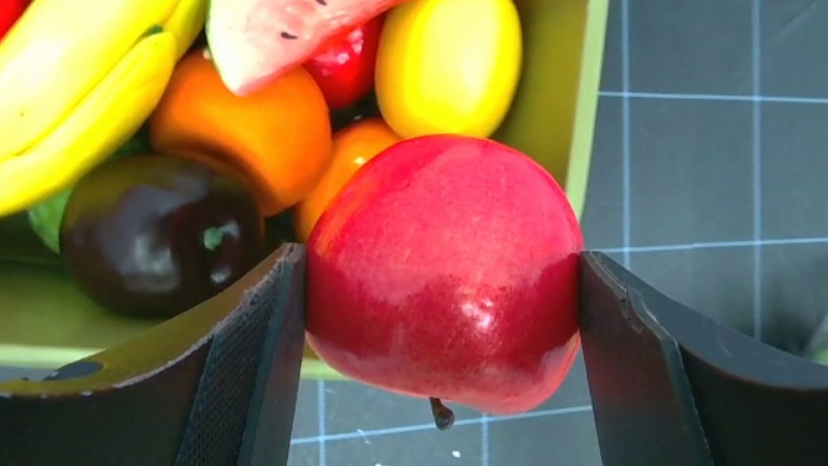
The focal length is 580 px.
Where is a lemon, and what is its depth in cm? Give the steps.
Location: (449, 56)
Edges: (377, 55), (521, 55)
Size in pixels = 521 − 377 = 144 px
Physical size ≈ 6.4 cm
Distance = focal length × physical size ÷ size in pixels = 580 × 6.4 ÷ 144 = 25.8 cm
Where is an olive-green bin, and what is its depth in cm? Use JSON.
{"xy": [575, 11], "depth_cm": 22.1}
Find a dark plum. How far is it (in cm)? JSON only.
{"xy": [155, 231], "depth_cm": 18.9}
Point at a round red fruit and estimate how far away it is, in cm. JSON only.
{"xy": [444, 231], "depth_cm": 12.7}
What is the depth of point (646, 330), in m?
0.09
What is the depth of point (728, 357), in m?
0.08
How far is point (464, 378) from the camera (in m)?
0.12
